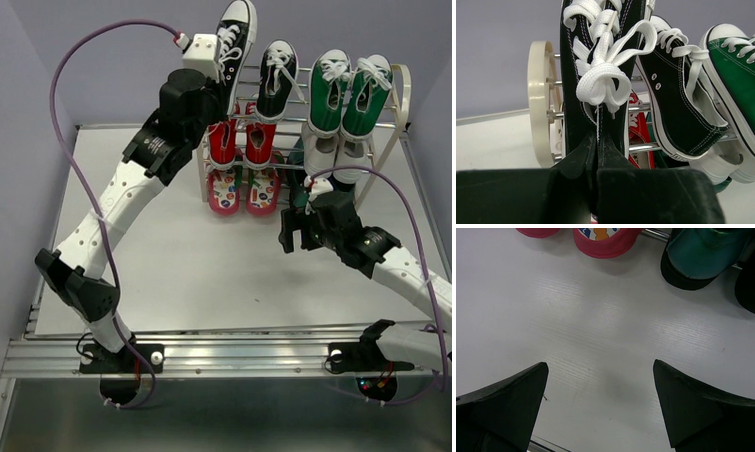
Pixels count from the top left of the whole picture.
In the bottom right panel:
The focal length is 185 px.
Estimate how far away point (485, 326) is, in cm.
32.8
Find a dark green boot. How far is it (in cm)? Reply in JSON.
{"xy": [699, 256], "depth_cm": 17.2}
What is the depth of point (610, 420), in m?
0.298
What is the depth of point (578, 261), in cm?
29.9
